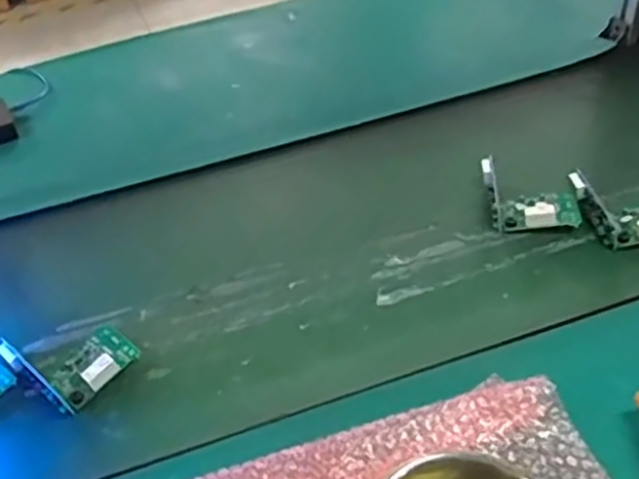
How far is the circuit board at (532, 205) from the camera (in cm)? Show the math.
Opposite edges: (482, 174), (582, 222)
True size ≈ 11.9 cm
Size in pixels = √((582 − 482)² + (222 − 174)²) = 111 px
Focal length ≈ 740 px
Depth = focal length × true size ÷ size in pixels = 740 × 11.9 ÷ 111 = 79.3 cm
